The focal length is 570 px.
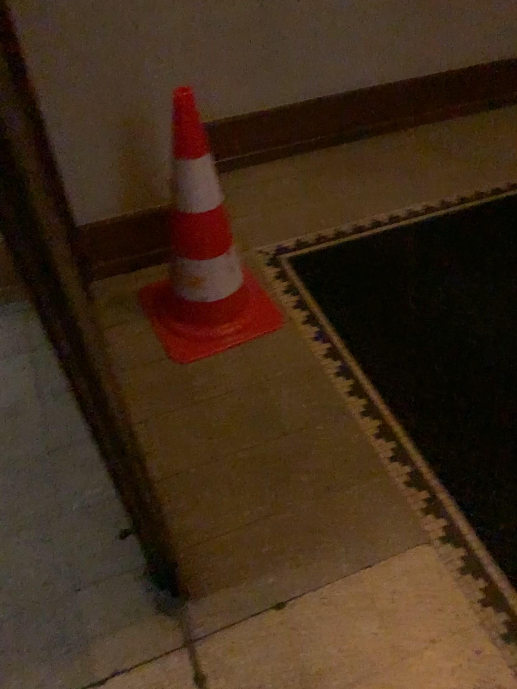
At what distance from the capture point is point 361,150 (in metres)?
2.61

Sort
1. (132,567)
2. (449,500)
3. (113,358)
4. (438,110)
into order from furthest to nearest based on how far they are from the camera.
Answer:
(438,110)
(113,358)
(449,500)
(132,567)

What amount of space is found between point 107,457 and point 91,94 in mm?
1220

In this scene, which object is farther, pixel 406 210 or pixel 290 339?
pixel 406 210

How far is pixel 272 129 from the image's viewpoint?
247 centimetres

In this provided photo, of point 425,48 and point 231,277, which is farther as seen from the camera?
point 425,48

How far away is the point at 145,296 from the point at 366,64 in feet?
4.67

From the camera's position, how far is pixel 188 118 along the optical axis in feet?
4.74

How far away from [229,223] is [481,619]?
5.12ft

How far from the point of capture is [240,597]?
4.27ft

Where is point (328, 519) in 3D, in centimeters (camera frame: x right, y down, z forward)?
(18, 46, 142)

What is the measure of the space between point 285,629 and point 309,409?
23.5 inches

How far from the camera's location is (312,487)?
4.87 ft

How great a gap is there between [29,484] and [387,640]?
963mm

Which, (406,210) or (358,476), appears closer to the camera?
(358,476)

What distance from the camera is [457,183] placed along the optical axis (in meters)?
2.43

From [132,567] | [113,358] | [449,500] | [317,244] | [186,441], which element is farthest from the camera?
[317,244]

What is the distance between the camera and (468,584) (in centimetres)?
132

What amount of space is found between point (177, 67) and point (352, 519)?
1496 millimetres

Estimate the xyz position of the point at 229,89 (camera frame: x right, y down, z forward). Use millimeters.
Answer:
(-114, -999, 2287)

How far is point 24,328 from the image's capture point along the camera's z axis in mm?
1881

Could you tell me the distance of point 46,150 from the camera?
0.49 metres

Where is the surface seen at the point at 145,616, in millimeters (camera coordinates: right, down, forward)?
(-251, 627, 1278)
